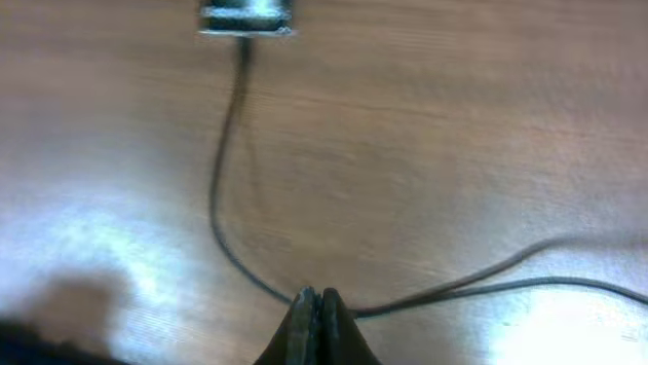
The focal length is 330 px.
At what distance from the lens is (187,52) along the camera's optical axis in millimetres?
262

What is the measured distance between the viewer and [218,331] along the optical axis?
0.270 m

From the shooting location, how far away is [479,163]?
22.2 centimetres

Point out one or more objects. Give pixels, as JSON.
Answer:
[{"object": "cable", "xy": [214, 192]}]

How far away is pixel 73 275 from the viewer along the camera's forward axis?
29.7cm

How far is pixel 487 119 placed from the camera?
0.721ft

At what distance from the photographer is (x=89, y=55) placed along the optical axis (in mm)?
281

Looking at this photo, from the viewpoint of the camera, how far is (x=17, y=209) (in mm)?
306

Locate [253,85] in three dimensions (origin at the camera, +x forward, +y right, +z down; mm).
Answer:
(252, -54, -73)

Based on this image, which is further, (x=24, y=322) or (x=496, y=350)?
(x=24, y=322)

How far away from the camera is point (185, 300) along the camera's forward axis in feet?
0.899

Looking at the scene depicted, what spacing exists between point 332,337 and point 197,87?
0.805 ft

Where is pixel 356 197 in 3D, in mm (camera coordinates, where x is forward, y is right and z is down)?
(240, 24, 11)

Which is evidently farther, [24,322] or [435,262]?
[24,322]

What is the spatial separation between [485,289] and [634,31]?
0.183 meters

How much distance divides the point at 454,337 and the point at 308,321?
202mm

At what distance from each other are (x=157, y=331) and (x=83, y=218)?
0.391 ft

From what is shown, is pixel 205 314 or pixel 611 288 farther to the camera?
pixel 205 314
